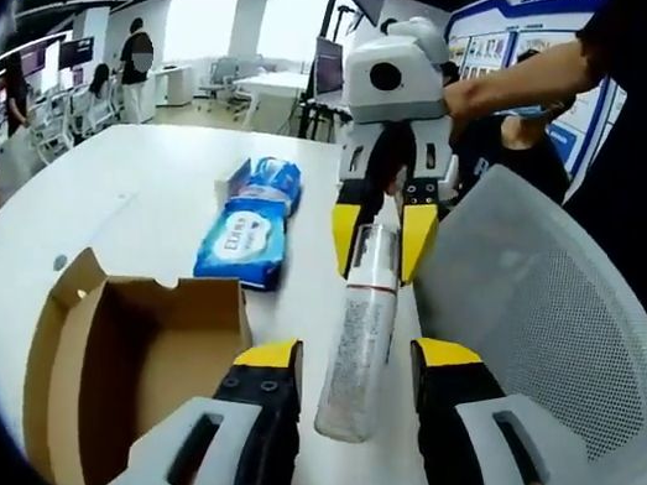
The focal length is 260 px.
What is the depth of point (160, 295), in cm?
19.3
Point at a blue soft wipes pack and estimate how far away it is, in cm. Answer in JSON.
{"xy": [244, 246], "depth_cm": 32.5}
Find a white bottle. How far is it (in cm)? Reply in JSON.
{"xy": [345, 417], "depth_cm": 9.6}
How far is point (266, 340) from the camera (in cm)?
26.3
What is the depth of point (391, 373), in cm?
26.4
